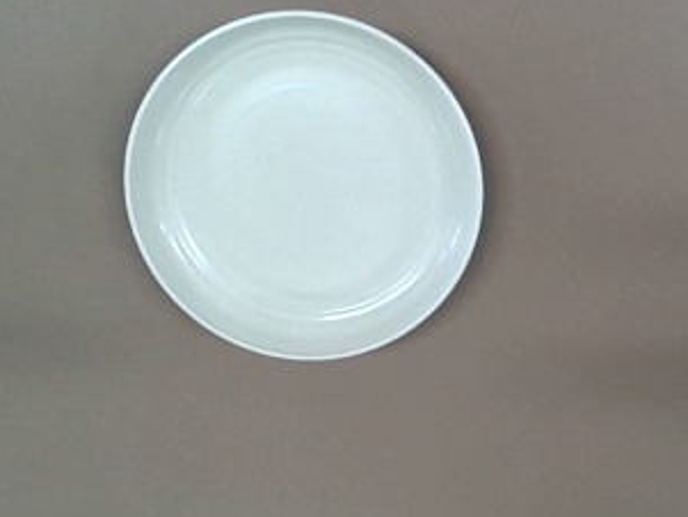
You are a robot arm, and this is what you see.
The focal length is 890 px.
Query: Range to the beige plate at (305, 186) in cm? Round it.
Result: about 52 cm
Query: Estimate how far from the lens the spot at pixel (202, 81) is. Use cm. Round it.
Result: about 51 cm
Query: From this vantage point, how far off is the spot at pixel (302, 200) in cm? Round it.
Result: about 53 cm
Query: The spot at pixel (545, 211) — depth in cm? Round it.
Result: about 51 cm
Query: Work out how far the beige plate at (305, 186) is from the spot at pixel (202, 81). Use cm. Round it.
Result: about 8 cm
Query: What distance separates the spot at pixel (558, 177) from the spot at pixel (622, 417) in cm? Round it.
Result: about 16 cm
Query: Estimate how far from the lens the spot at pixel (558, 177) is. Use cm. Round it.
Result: about 51 cm
